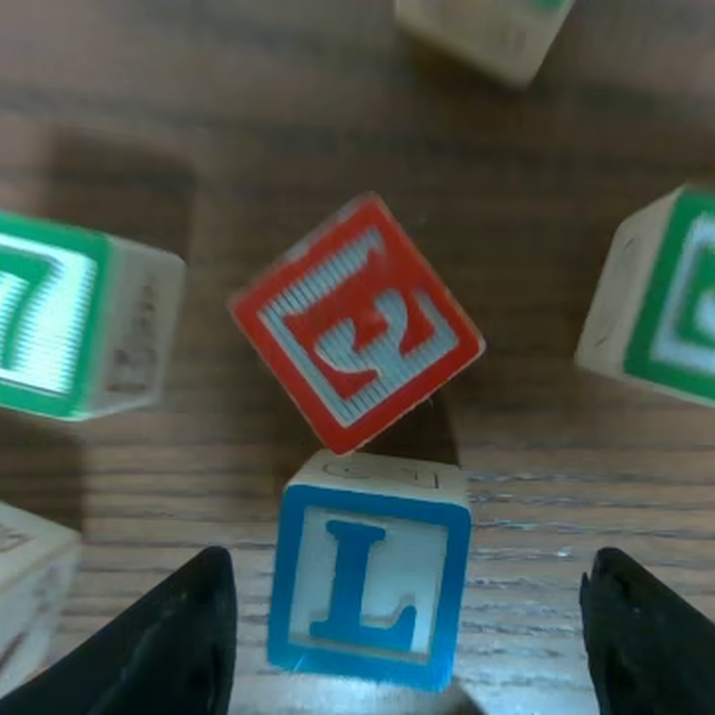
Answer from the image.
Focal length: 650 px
Edge to edge, the red block at pixel (356, 326) spans 2.9 cm.
